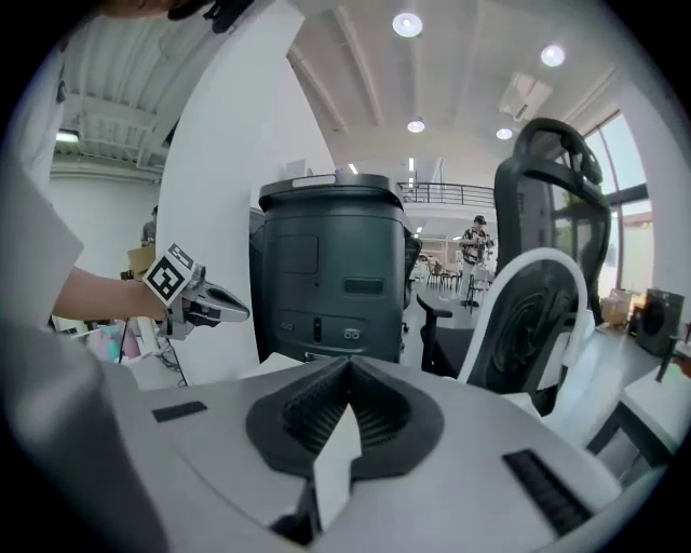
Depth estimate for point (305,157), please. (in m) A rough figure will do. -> I'd estimate 1.97 meters.
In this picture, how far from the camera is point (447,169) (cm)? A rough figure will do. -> 442 centimeters.
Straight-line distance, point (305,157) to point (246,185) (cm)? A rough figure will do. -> Approximately 210 centimeters.
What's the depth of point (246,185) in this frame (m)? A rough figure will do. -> Point (246,185) sits about 0.44 meters away.
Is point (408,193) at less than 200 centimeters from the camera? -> No
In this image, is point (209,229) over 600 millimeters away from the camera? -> No
